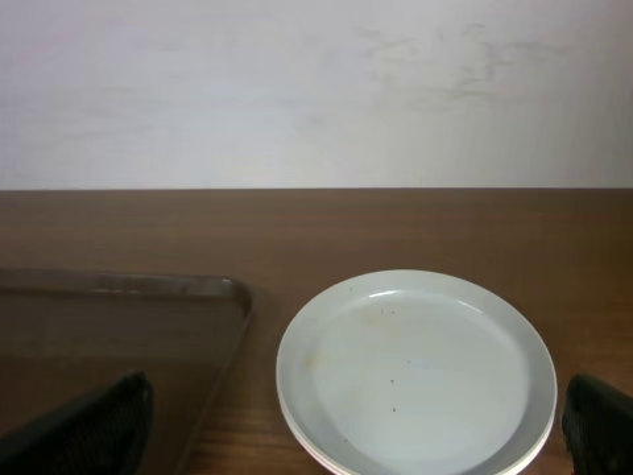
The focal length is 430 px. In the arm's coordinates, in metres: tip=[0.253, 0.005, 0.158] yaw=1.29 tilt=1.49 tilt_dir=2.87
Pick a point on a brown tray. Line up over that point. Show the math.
Brown tray: pixel (46, 331)
Spot straight below the gripper: below the image
Gap right in the image ~ -0.271 m
Gap up in the image ~ 0.208 m
Image right, in the arm's axes = (cos(yaw), sin(yaw)) = (cos(1.29), sin(1.29)) = (0.277, 0.961)
Image up, in the arm's axes = (-sin(yaw), cos(yaw)) = (-0.961, 0.277)
Move = gap right * image right + gap up * image up = -0.271 * (0.277, 0.961) + 0.208 * (-0.961, 0.277) = (-0.275, -0.203) m
Target = tip + move = (0.253, 0.005) + (-0.275, -0.203) = (-0.022, -0.198) m
Length of the move = sqrt((-0.275)**2 + (-0.203)**2) = 0.342 m
Already lined up (within 0.02 m)? 0.342 >= 0.02, so no
